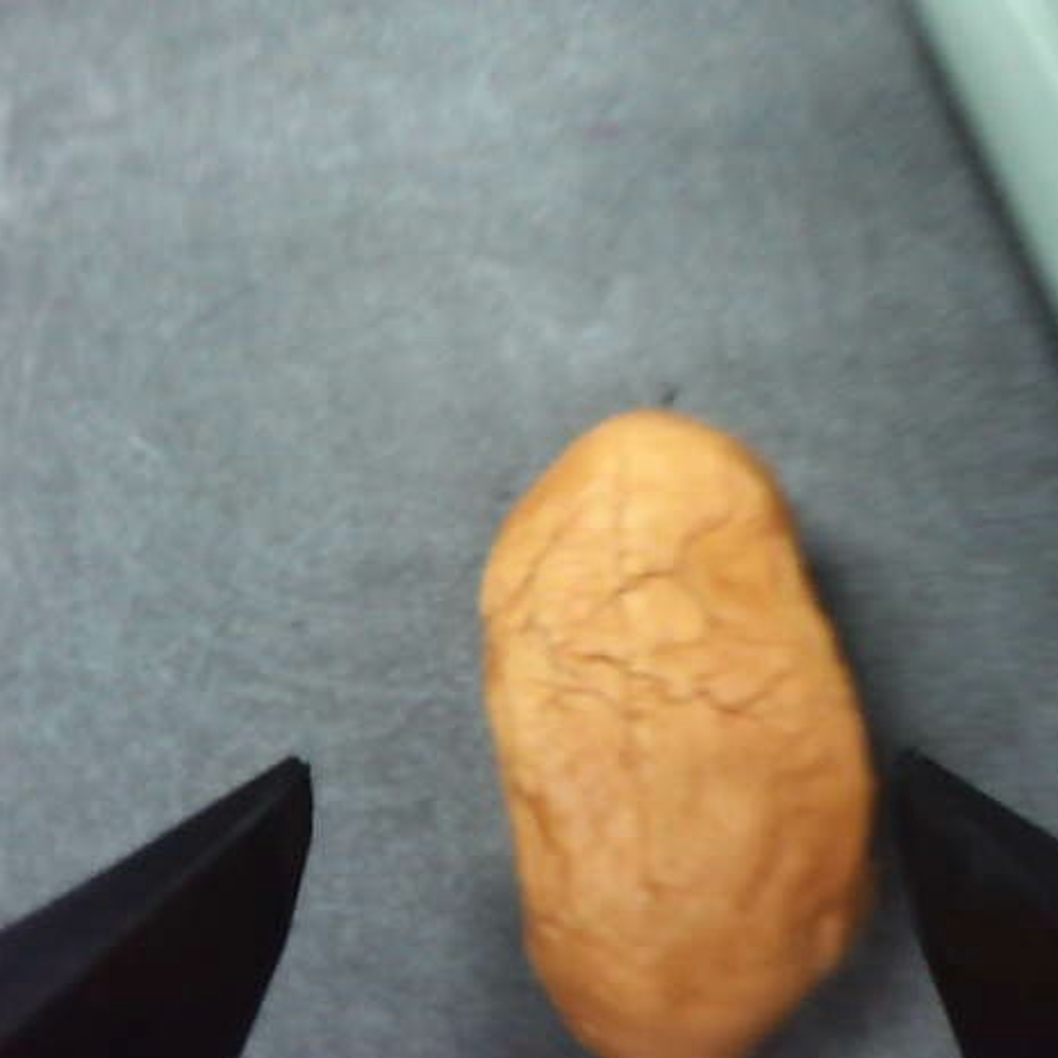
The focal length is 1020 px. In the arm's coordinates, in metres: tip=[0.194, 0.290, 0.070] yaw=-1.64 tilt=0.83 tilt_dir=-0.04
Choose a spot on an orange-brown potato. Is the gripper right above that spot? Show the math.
Orange-brown potato: pixel (679, 729)
Where the gripper would land: (608, 790)
Error right in the picture ≈ 0.009 m
Error up in the picture ≈ 0.007 m
Picture right, in the arm's axes = (cos(yaw), sin(yaw)) = (cos(-1.64), sin(-1.64)) = (-0.069, -0.998)
Picture up, in the arm's axes = (-sin(yaw), cos(yaw)) = (0.998, -0.069)
Move = error right * picture right + error up * picture up = 0.009 * (-0.069, -0.998) + 0.007 * (0.998, -0.069) = (0.006, -0.009) m
Target = tip + move = (0.194, 0.290) + (0.006, -0.009) = (0.200, 0.281) m
Length of the move = sqrt(0.006^2 + (-0.009)^2) = 0.011 m
Lined up (within 0.02 m)? 0.011 < 0.02, so yes
